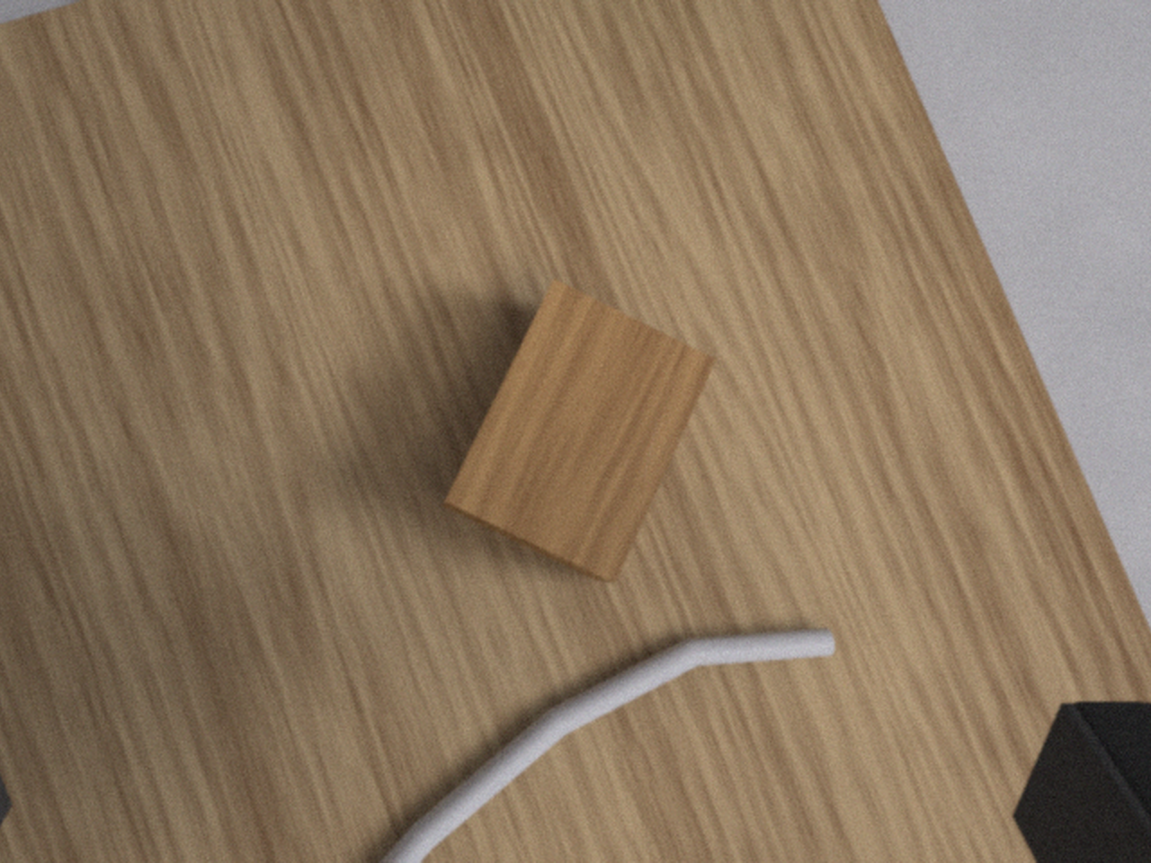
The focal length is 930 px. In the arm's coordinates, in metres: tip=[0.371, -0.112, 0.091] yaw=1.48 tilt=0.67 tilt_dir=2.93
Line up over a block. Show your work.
Block: pixel (579, 434)
Going straight down, the gripper lands at: (467, 657)
Error right in the image: about 0.018 m
Error up in the image: about 0.039 m
Image right, in the arm's axes = (cos(yaw), sin(yaw)) = (cos(1.48), sin(1.48)) = (0.091, 0.996)
Image up, in the arm's axes = (-sin(yaw), cos(yaw)) = (-0.996, 0.091)
Move = error right * image right + error up * image up = 0.018 * (0.091, 0.996) + 0.039 * (-0.996, 0.091) = (-0.037, 0.021) m
Goal = tip + move = (0.371, -0.112) + (-0.037, 0.021) = (0.334, -0.091) m
Length of the move = sqrt((-0.037)^2 + 0.021^2) = 0.043 m
Lined up before moving (within 0.02 m)? 0.043 >= 0.02, so no
